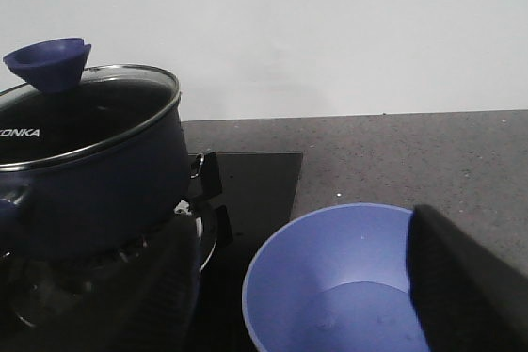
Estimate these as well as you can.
### What is the forward (approach-axis) distance from the jaw tips to the pot at x=95, y=165? No need to be exact.
About 18 cm.

### how much left or right till im lined up with the pot at x=95, y=165
No need to be exact.
Left 14 cm.

